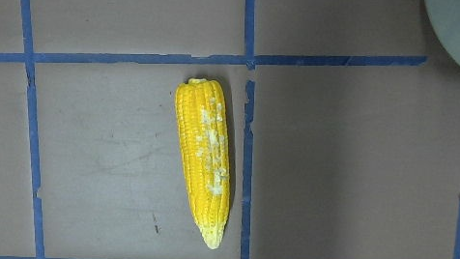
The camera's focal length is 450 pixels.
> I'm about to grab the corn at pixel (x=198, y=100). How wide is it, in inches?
1.9 in
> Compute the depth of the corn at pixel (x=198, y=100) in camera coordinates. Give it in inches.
18.0 in
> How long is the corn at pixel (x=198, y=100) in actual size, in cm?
18.8 cm
